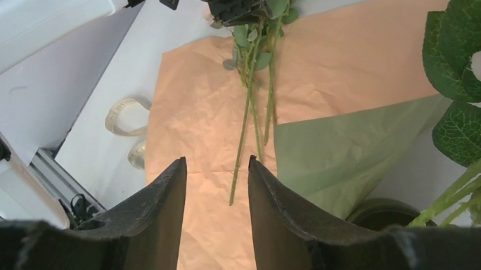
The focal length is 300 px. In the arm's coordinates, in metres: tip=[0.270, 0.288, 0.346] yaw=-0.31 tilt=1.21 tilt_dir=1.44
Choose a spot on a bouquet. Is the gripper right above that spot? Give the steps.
Bouquet: pixel (468, 48)
Where the gripper would land: (317, 200)
Offset right in the picture ≈ 0.105 m
Offset up in the picture ≈ 0.033 m
Picture right, in the arm's axes = (cos(yaw), sin(yaw)) = (cos(-0.31), sin(-0.31)) = (0.952, -0.305)
Picture up, in the arm's axes = (-sin(yaw), cos(yaw)) = (0.305, 0.952)
Move = offset right × picture right + offset up × picture up = 0.105 × (0.952, -0.305) + 0.033 × (0.305, 0.952) = (0.110, -0.001) m
Target = tip + move = (0.270, 0.288) + (0.110, -0.001) = (0.380, 0.287) m
Length of the move = √(0.110² + (-0.001)²) = 0.110 m
Lined up (within 0.02 m)? 0.110 ≥ 0.02, so no
